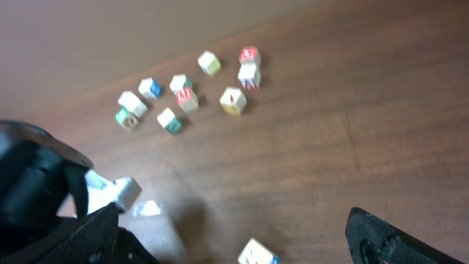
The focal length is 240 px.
Direction to move the gripper sideways, away from the green-faced cube seen at (171, 123): right.
Shifting the green-faced cube seen at (171, 123) onto where the pale cube seen at (233, 98) is means going, along the camera's axes, 11.2 centimetres right, 4.0 centimetres up and 3.6 centimetres back.
